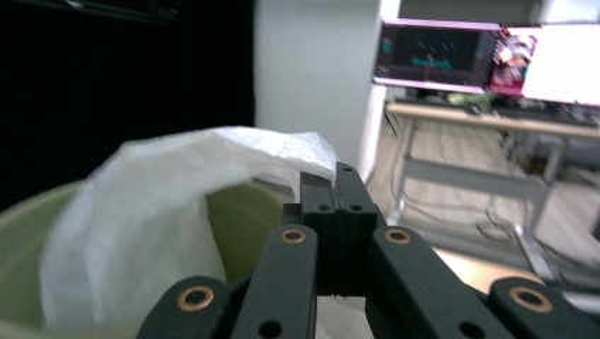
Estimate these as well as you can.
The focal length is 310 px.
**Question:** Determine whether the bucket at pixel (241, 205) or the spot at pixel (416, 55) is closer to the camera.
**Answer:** the bucket at pixel (241, 205)

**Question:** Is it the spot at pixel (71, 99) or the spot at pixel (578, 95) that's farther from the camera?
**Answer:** the spot at pixel (578, 95)

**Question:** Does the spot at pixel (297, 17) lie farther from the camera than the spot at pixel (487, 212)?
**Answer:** no

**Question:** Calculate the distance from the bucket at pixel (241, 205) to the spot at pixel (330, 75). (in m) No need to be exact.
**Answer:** 1.6 metres

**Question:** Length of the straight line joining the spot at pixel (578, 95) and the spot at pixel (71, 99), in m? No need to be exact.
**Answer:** 2.2 metres

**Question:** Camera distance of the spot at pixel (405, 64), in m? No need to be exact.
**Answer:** 1.7 metres

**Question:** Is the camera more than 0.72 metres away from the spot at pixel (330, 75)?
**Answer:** yes

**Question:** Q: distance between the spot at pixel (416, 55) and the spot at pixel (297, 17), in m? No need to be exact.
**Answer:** 0.7 metres

